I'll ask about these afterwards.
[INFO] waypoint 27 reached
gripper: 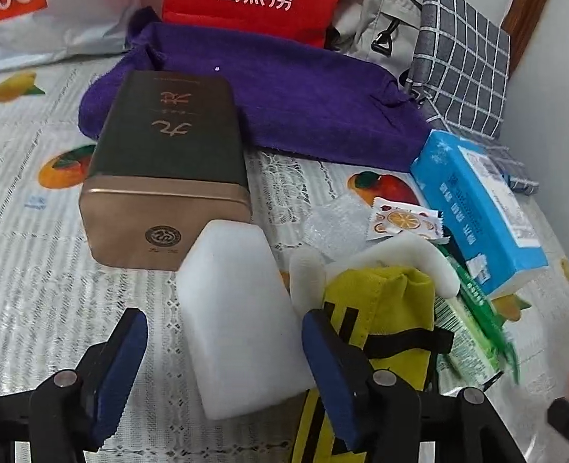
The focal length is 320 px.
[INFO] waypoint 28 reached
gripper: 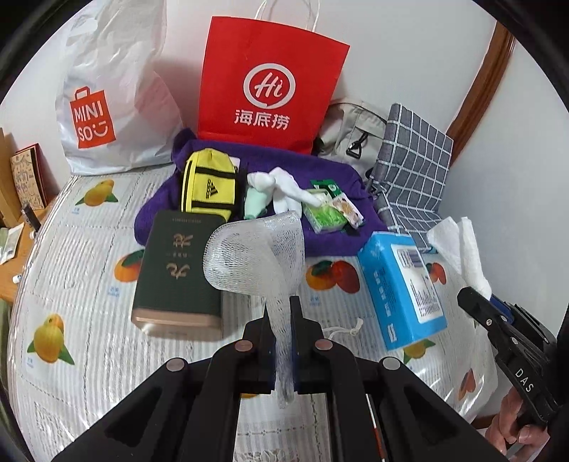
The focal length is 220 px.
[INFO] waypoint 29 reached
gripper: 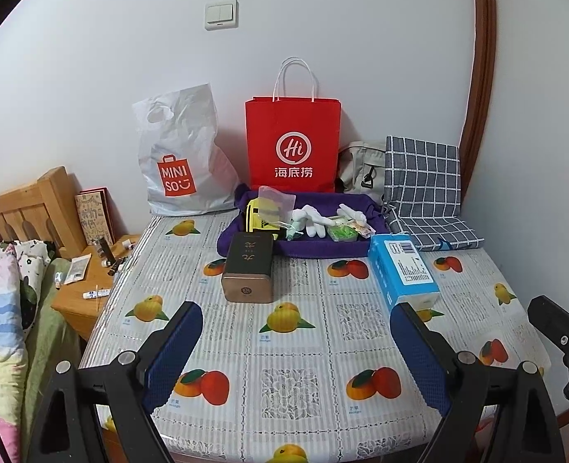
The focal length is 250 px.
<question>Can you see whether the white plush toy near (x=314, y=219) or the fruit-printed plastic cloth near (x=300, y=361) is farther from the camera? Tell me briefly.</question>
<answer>The white plush toy is farther.</answer>
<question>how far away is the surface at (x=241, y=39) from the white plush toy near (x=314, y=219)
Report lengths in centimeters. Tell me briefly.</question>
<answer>Best guess: 51.6 cm.</answer>
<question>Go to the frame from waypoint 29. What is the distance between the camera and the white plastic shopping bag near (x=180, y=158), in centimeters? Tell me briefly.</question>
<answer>51.0 cm from the camera.</answer>
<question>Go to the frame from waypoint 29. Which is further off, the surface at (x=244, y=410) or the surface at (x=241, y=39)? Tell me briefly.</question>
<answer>The farther one is the surface at (x=241, y=39).</answer>
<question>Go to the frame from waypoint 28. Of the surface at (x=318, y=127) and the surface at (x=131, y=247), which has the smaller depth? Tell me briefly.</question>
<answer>the surface at (x=131, y=247)</answer>
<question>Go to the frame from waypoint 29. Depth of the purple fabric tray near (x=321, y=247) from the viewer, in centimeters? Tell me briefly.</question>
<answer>50.0 cm.</answer>
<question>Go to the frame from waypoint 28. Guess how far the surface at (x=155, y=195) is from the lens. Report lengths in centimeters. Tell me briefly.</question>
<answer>It's roughly 24.5 cm from the lens.</answer>
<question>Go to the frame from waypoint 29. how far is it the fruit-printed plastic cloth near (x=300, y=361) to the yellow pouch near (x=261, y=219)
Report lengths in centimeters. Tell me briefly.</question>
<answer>Roughly 30.9 cm in a straight line.</answer>
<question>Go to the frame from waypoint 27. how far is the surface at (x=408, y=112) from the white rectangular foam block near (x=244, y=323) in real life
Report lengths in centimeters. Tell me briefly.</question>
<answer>My estimate is 36.0 cm.</answer>
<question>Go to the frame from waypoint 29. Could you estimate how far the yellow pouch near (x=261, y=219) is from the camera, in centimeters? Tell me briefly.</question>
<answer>About 54.6 cm.</answer>
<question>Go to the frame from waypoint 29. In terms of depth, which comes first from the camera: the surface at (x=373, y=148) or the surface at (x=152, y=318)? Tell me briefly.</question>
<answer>The surface at (x=152, y=318) is closer.</answer>
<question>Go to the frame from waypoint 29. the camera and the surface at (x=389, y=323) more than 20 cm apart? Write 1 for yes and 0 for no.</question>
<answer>1</answer>
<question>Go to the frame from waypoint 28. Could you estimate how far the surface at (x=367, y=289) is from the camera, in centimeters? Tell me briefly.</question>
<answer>Close to 29.3 cm.</answer>
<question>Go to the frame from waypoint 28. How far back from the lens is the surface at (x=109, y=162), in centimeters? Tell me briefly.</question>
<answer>I'd say 26.4 cm.</answer>
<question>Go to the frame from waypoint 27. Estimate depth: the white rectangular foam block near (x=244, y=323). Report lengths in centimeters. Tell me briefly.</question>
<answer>11.5 cm.</answer>
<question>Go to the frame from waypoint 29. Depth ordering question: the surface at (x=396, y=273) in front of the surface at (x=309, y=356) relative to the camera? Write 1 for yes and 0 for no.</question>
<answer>0</answer>
